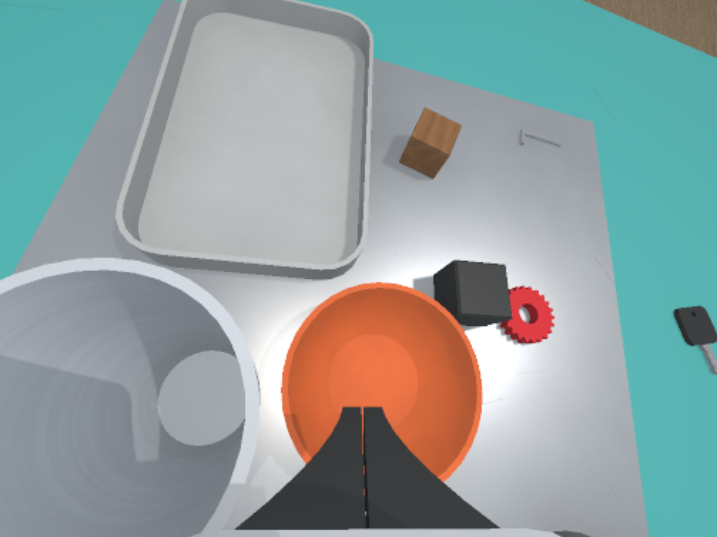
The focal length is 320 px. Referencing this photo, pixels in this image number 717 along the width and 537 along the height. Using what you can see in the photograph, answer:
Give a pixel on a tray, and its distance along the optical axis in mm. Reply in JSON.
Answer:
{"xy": [255, 141], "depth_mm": 210}

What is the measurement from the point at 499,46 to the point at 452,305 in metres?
0.270

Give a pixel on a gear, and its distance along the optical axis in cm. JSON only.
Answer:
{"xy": [536, 316], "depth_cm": 20.4}

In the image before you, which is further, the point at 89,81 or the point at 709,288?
the point at 709,288

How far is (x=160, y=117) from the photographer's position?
0.194m

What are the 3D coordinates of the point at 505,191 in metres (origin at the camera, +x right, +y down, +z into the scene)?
(0.111, -0.058, 0.240)

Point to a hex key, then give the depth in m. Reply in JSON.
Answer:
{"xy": [538, 137], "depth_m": 0.262}

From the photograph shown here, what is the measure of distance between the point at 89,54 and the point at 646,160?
1.467 feet

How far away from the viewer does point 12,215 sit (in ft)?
0.571

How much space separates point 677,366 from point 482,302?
0.172 metres

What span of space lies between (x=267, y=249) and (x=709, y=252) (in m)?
0.352

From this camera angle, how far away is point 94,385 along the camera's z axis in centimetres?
11.1

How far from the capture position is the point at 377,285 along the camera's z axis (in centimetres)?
16.5

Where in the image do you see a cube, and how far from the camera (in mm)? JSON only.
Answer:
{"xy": [431, 143], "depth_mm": 205}

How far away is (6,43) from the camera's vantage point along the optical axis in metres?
0.206

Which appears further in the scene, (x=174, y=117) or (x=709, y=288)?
(x=709, y=288)

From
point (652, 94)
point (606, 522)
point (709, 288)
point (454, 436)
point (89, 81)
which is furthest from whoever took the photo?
point (652, 94)

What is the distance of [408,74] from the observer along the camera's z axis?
0.260 metres

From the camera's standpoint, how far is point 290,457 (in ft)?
0.525

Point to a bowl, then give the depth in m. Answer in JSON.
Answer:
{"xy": [388, 369], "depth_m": 0.179}

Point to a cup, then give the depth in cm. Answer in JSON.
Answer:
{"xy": [117, 405], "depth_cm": 12.5}

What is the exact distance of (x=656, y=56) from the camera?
0.341 m

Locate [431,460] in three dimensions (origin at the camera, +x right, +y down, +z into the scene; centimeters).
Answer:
(3.5, 9.2, 15.1)
